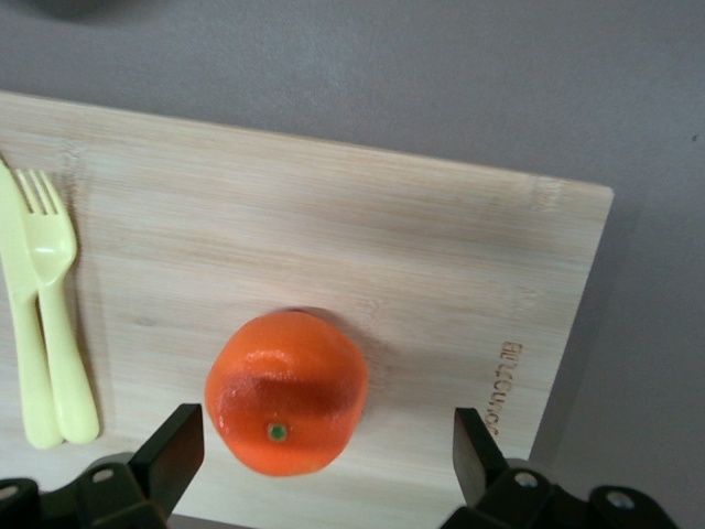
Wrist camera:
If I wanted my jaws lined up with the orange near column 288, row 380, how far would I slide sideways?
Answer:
left by 1.8 centimeters
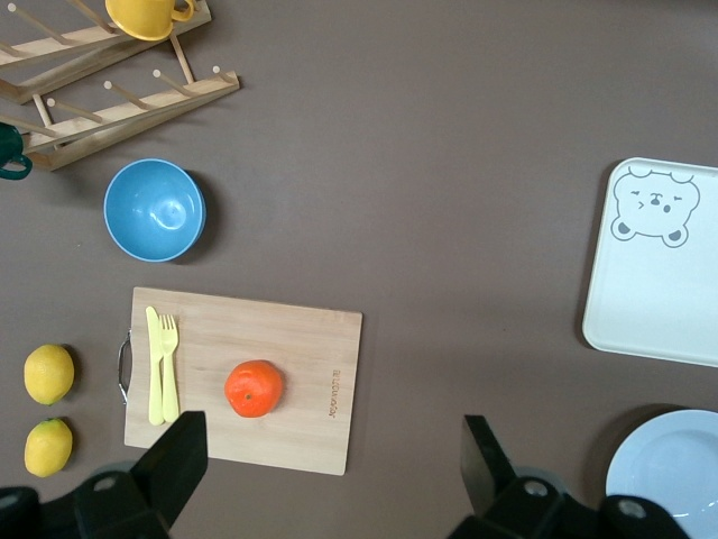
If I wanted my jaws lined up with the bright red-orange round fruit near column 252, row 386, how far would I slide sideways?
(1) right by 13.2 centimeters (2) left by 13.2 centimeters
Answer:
2
